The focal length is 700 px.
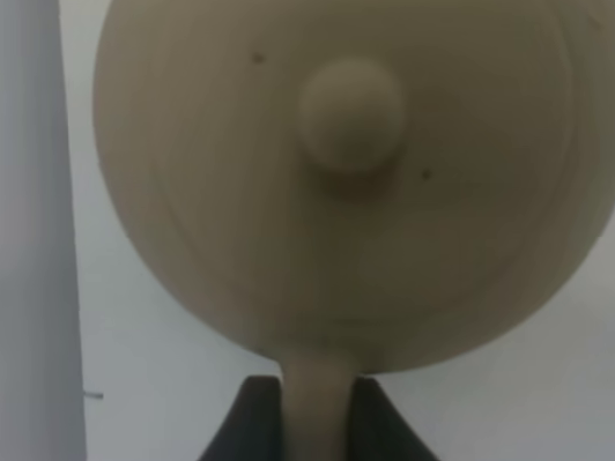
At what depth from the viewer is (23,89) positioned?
23.1 centimetres

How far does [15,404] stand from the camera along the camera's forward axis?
22.6cm

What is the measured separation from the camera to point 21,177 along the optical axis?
235mm

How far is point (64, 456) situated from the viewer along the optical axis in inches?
9.58

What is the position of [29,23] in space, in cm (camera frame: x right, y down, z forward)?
(-9.0, -6.7, 22.6)

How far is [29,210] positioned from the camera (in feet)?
0.782

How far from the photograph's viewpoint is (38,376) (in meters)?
0.232

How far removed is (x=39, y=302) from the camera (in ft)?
0.773

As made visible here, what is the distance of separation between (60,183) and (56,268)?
3.0cm

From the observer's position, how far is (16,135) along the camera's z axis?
0.761ft

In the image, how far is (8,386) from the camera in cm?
22.5

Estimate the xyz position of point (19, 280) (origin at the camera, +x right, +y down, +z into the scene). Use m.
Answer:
(-0.095, 0.016, 0.232)

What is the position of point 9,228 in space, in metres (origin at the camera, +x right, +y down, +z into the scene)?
(-0.100, -0.001, 0.235)
